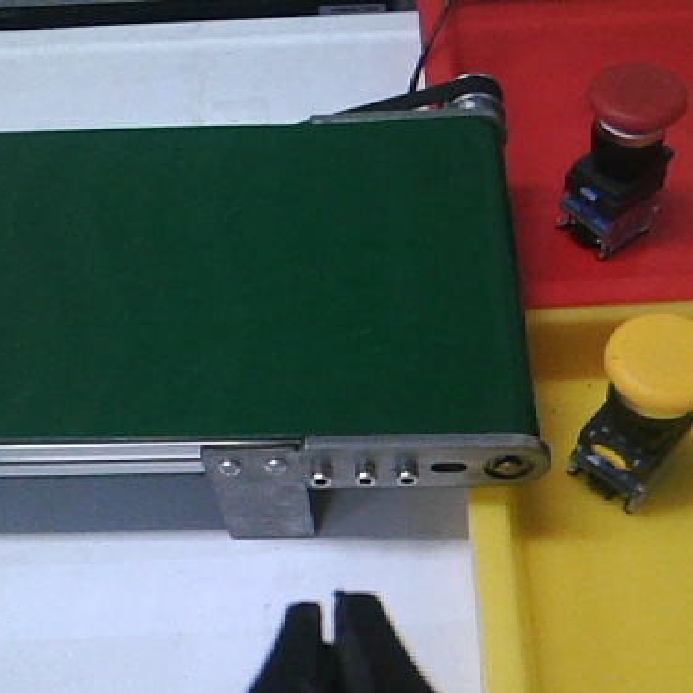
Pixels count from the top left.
If this photo were printed as a transparency, would the red button located at (x=636, y=97) appear on the left or right when viewed face-up?
Answer:
right
Which half of the photo, left or right, would you crop off to get rid of the red button located at (x=636, y=97)?
Answer:
right
